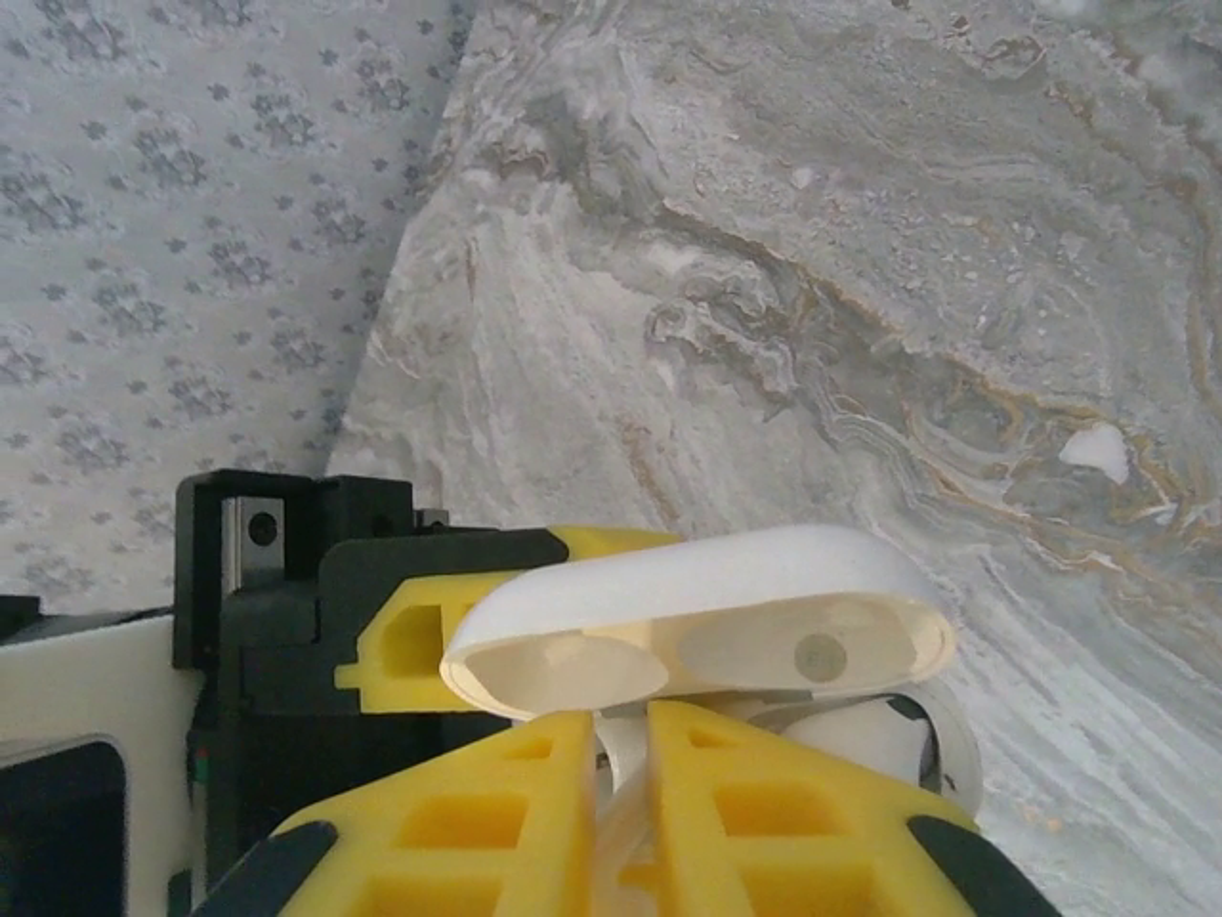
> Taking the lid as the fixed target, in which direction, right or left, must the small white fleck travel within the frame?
Left.
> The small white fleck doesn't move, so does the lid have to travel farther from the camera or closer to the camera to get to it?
Farther.
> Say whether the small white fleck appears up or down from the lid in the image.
Up.
